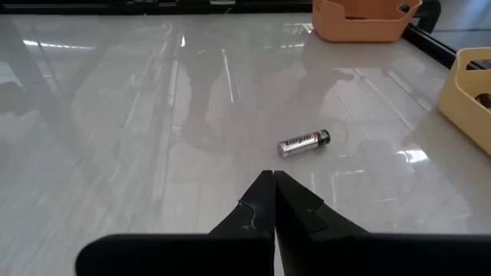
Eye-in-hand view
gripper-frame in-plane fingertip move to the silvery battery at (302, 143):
1.5 in right / 0.9 in down
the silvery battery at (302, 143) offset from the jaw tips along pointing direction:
4.2 in
